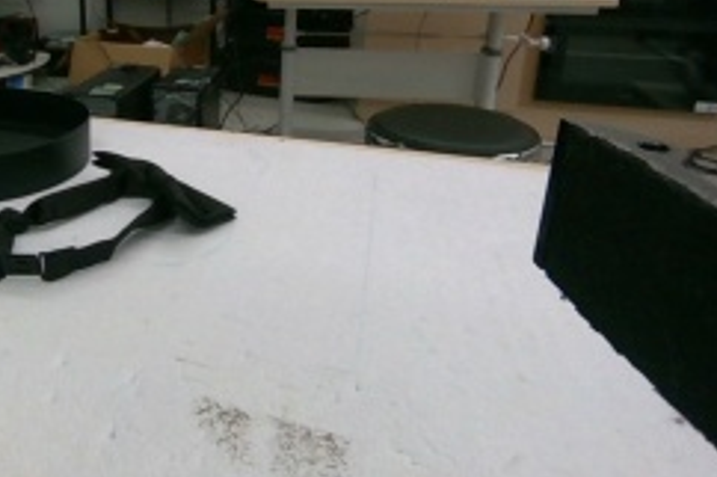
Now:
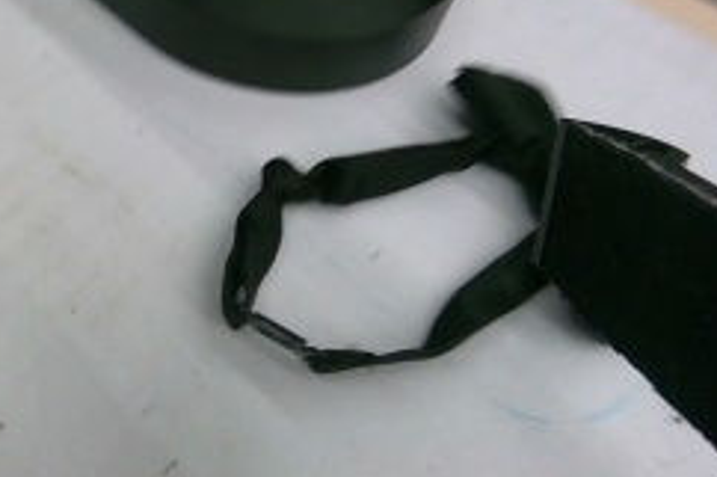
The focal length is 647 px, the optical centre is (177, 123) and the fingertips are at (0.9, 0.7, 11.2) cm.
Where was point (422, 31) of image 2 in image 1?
[71, 148]
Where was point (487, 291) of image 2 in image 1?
[136, 224]
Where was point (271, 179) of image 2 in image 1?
[1, 217]
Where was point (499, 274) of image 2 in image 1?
[140, 218]
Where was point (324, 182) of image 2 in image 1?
[34, 215]
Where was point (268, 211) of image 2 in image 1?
[2, 227]
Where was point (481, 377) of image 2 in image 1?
[144, 259]
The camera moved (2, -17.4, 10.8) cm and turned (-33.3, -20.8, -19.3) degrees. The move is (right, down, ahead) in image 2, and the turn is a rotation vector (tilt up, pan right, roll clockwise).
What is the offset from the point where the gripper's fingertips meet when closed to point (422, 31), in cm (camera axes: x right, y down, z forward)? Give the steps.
Match in image 1: (71, 148)
Lens distortion: small
Without the rotation = (71, 148) rotated by (33.3, 20.8, 19.3) degrees = (385, -266)
Disparity in y = -266 - 31 = -297 px
Pixels from centre = -266 - 123 = -389 px
Depth = (focal length * move down - pixels from centre * move ahead) / disparity = (647 * (-17.4) - (-389) * 10.8) / (-297) = (-11257.8 - (-4201.2)) / (-297) = -7056.6 / (-297) = 23.8 cm
Right of the camera = (x - centre x) * depth / focal length = (422 - 177) * 23.8 / 647 = 9.0 cm
Down from the camera = (y - centre y) * depth / focal length = (31 - 123) * 23.8 / 647 = -3.4 cm
From the fingertips = (right, down, depth) - fingertips = (9.0, -3.4, 23.8) - (0.9, 0.7, 11.2) = (8.1, -4.1, 12.6) cm
Between the fingers? no
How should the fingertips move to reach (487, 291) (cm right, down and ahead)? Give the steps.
Match in image 1: (136, 224)
Lens distortion: small
Without the rotation = (136, 224) rotated by (33.3, 20.8, 19.3) degrees = (422, -149)
Disparity in y = -149 - 291 = -440 px
Pixels from centre = -149 - 123 = -272 px
Depth = (focal length * move down - pixels from centre * move ahead) / disparity = (647 * (-17.4) - (-272) * 10.8) / (-440) = (-11257.8 - (-2937.6)) / (-440) = -8320.2 / (-440) = 18.9 cm
Right of the camera = (x - centre x) * depth / focal length = (487 - 177) * 18.9 / 647 = 9.1 cm
Down from the camera = (y - centre y) * depth / focal length = (291 - 123) * 18.9 / 647 = 4.9 cm
From the fingertips = (right, down, depth) - fingertips = (9.1, 4.9, 18.9) - (0.9, 0.7, 11.2) = (8.2, 4.2, 7.7) cm
Between the fingers? no
